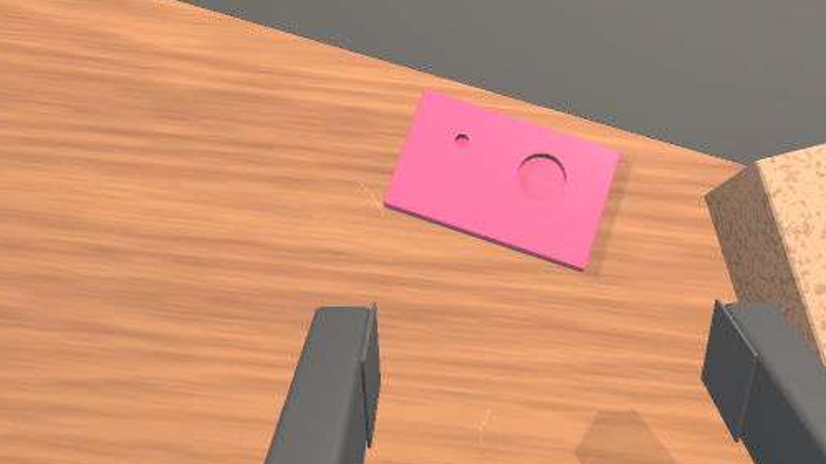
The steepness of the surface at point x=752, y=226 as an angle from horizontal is 90°.
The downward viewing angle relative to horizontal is 79°.
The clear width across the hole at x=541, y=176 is 17 mm.
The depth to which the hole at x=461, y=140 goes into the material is 5 mm.
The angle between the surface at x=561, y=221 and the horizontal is 0°.
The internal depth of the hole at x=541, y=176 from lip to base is 6 mm.
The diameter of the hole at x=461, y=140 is 5 mm.
